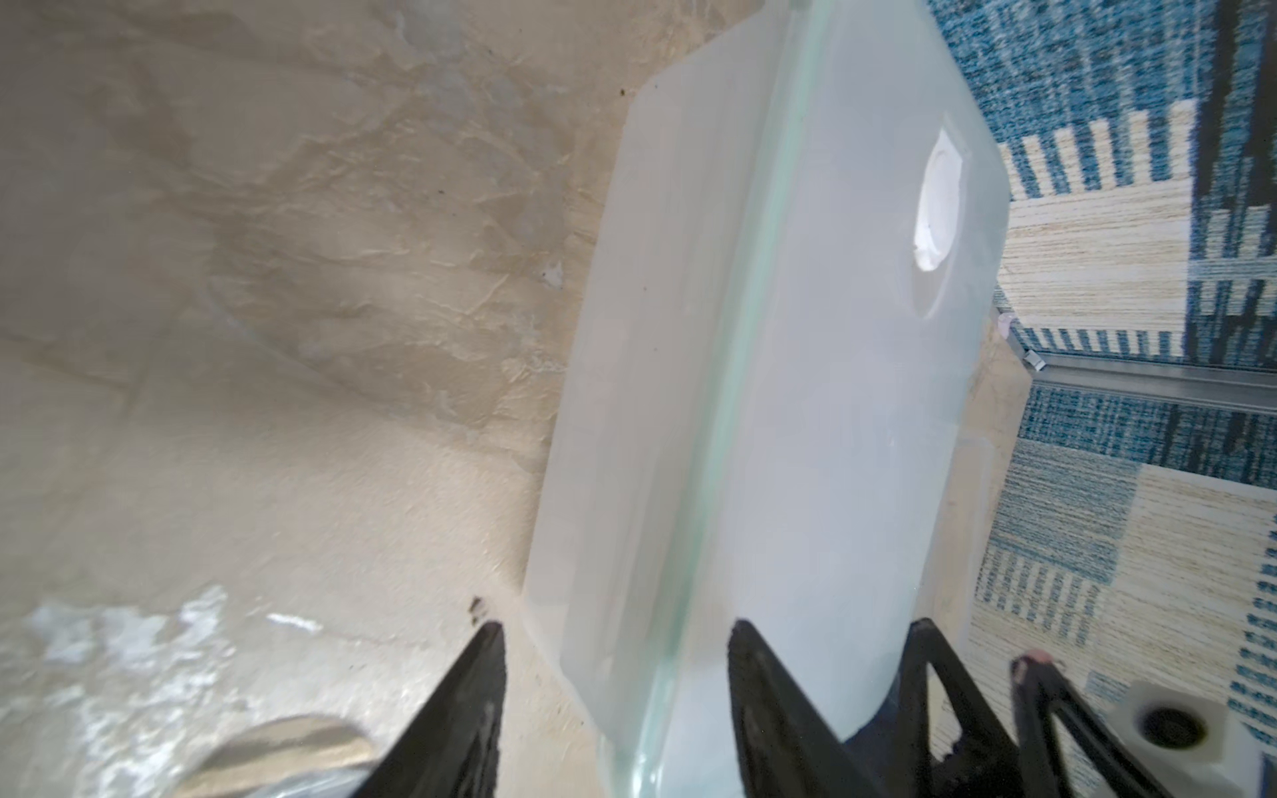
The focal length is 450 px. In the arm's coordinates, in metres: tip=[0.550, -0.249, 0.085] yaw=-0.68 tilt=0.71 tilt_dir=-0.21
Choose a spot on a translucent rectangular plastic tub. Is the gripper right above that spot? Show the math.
Translucent rectangular plastic tub: pixel (791, 286)
Spot straight below the gripper: (501, 529)
Error right in the image ≈ 0.039 m
Error up in the image ≈ 0.070 m
Image right, in the arm's axes = (cos(yaw), sin(yaw)) = (cos(-0.68), sin(-0.68)) = (0.778, -0.629)
Image up, in the arm's axes = (-sin(yaw), cos(yaw)) = (0.629, 0.778)
Move = error right · image right + error up · image up = 0.039 · (0.778, -0.629) + 0.070 · (0.629, 0.778) = (0.074, 0.030) m
Goal = tip + move = (0.550, -0.249) + (0.074, 0.030) = (0.624, -0.219) m
Length of the move = √(0.074² + 0.030²) = 0.080 m
Lined up (within 0.02 m)? 0.080 ≥ 0.02, so no
